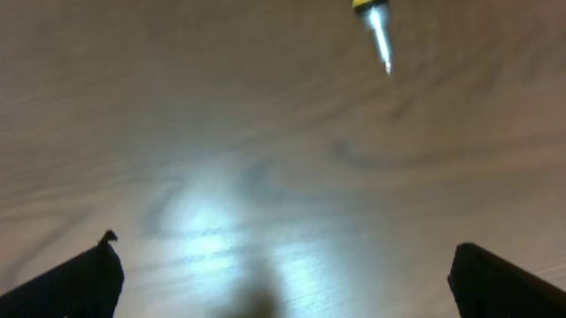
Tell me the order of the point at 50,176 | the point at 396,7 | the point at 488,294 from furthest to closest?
the point at 50,176 → the point at 396,7 → the point at 488,294

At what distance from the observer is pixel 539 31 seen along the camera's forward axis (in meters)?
0.255

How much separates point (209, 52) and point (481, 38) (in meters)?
0.207

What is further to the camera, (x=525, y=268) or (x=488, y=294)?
(x=525, y=268)

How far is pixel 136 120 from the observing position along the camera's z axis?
0.270m

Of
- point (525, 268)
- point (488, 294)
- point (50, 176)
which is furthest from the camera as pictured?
point (525, 268)

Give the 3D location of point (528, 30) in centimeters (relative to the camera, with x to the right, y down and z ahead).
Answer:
(18.6, -9.8, 25.5)

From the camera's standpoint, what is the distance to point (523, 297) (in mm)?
70

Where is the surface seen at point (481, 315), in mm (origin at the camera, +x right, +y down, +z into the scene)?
(48, 38, 84)

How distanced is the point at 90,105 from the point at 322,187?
195 mm

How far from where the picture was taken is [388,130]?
0.274 meters

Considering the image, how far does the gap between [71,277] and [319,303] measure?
27.3cm

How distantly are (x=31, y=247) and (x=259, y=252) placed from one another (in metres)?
0.196

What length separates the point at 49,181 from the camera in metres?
0.282

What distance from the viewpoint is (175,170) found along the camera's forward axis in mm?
281

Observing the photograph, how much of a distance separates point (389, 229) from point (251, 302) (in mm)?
138

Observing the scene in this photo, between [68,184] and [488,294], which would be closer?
[488,294]

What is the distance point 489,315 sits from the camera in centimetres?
8.1

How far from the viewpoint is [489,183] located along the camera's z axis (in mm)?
286

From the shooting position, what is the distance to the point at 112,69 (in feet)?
0.852

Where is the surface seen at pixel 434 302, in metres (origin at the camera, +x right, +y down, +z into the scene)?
(0.137, 0.130, 0.315)

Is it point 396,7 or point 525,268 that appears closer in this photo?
point 396,7

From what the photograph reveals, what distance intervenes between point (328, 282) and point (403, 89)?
17.6 cm
